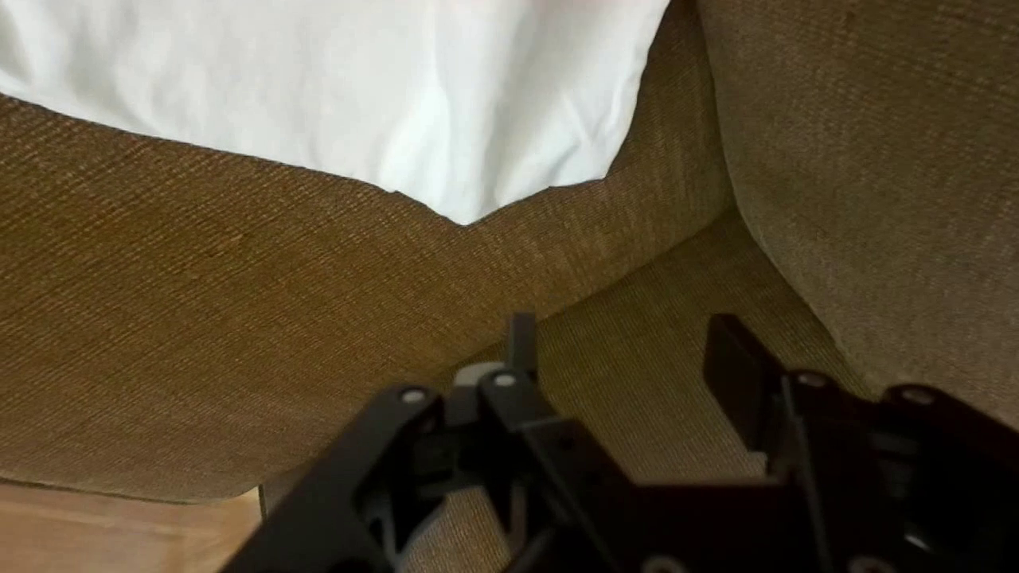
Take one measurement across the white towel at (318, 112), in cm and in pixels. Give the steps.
Real size ≈ 26.9 cm
Edge pixels: (58, 112), (633, 112)
Size in pixels = 633 - 58 = 575 px
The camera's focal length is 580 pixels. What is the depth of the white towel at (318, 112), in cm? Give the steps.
Depth = focal length × real size / size in pixels = 580 × 26.9 / 575 = 27.1 cm
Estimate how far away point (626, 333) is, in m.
0.532
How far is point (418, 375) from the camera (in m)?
0.531
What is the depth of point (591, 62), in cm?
29.8
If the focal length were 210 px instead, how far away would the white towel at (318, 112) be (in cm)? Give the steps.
Depth = focal length × real size / size in pixels = 210 × 26.9 / 575 = 9.8 cm
